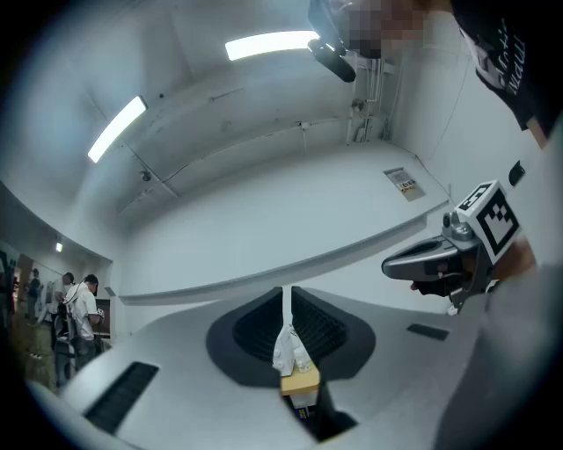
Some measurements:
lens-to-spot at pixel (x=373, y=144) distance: 1.83 metres.
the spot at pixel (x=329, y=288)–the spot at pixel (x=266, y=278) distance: 0.62 metres.
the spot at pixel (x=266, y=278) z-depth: 1.27 metres.
